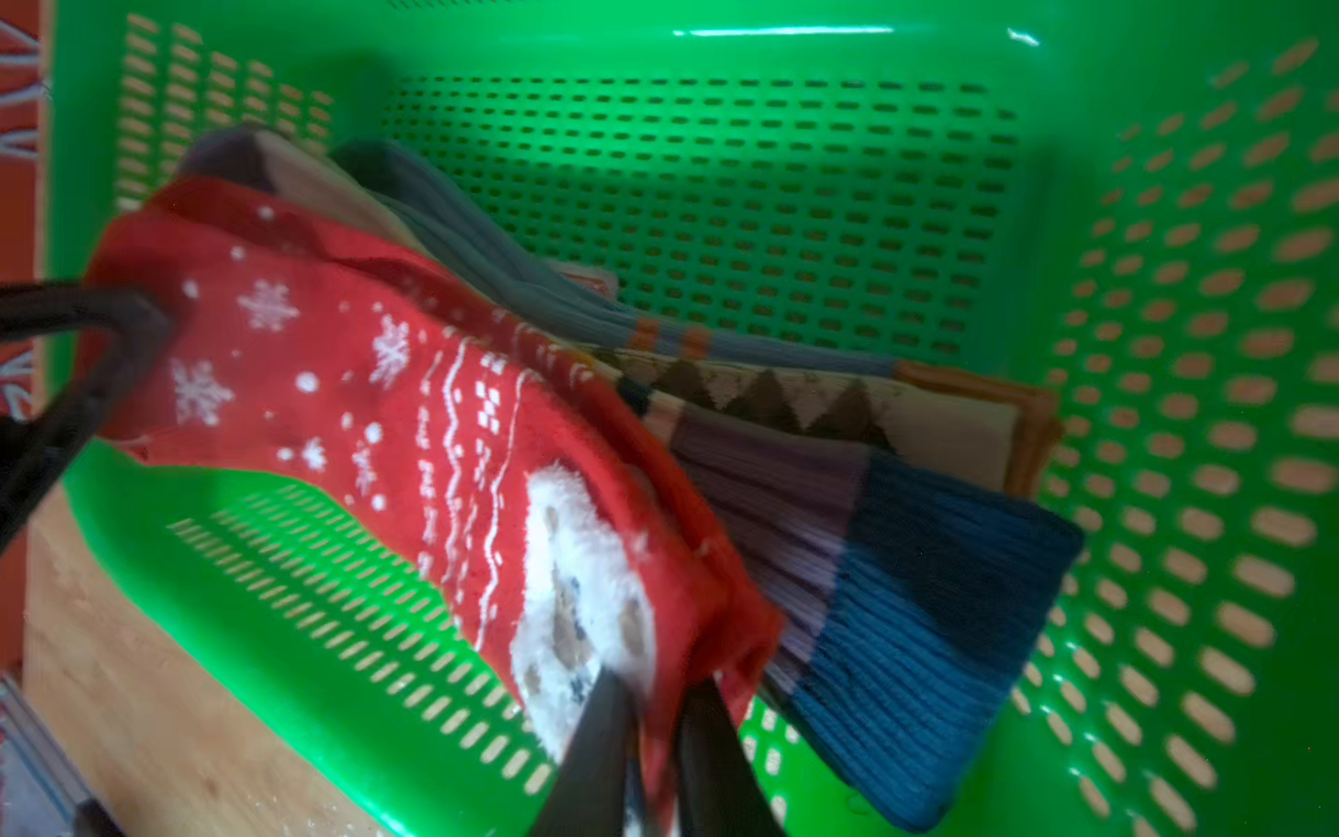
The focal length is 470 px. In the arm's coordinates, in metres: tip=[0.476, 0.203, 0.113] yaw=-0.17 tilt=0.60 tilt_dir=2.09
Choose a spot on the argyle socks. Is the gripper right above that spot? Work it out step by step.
Argyle socks: at (798, 400)
Going straight down, the gripper lands at: (755, 549)
Error right in the picture ≈ 0.020 m
Error up in the picture ≈ 0.053 m
Picture right, in the arm's axes = (cos(yaw), sin(yaw)) = (cos(-0.17), sin(-0.17)) = (0.986, -0.169)
Picture up, in the arm's axes = (-sin(yaw), cos(yaw)) = (0.169, 0.986)
Move = error right * picture right + error up * picture up = 0.020 * (0.986, -0.169) + 0.053 * (0.169, 0.986) = (0.029, 0.049) m
Target = tip + move = (0.476, 0.203) + (0.029, 0.049) = (0.505, 0.252) m
Distance to move = sqrt(0.029^2 + 0.049^2) = 0.057 m
Lined up (within 0.02 m)? 0.057 >= 0.02, so no
